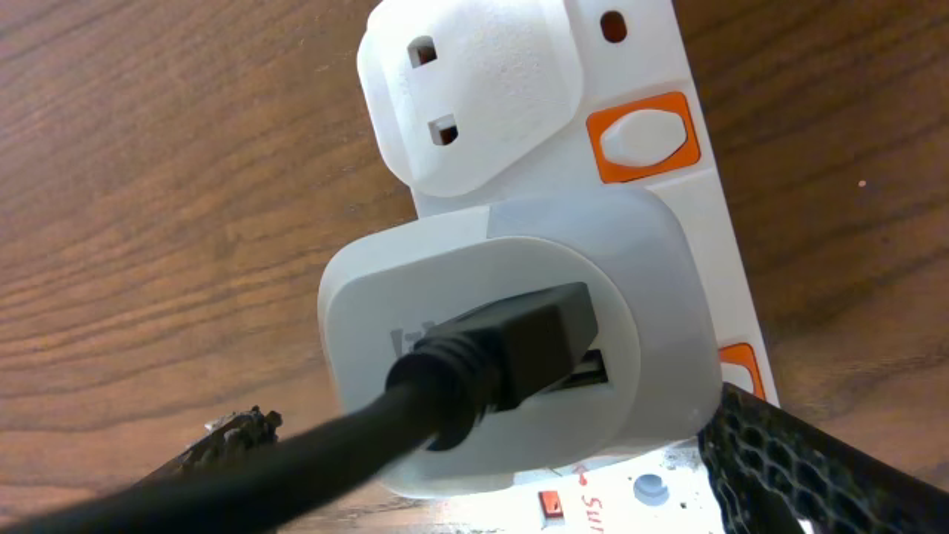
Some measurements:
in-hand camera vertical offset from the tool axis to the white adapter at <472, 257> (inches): up: 1.6
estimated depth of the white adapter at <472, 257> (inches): 2.9
